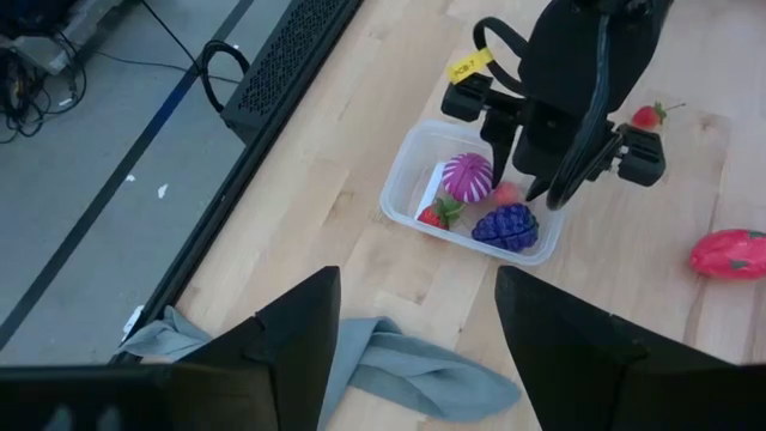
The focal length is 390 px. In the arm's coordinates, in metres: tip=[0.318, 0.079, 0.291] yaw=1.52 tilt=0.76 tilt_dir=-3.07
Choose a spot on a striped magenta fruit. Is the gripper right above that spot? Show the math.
Striped magenta fruit: pixel (467, 178)
Where the gripper would land: (431, 356)
Gap right in the picture ~ 0.044 m
Gap up in the picture ~ 0.169 m
Picture right, in the arm's axes = (cos(yaw), sin(yaw)) = (cos(1.52), sin(1.52)) = (0.051, 0.999)
Picture up, in the arm's axes = (-sin(yaw), cos(yaw)) = (-0.999, 0.051)
Move = gap right * picture right + gap up * picture up = 0.044 * (0.051, 0.999) + 0.169 * (-0.999, 0.051) = (-0.167, 0.053) m
Goal = tip + move = (0.318, 0.079) + (-0.167, 0.053) = (0.151, 0.132) m
Length of the move = sqrt((-0.167)**2 + 0.053**2) = 0.175 m
Lined up (within 0.02 m)? 0.175 >= 0.02, so no
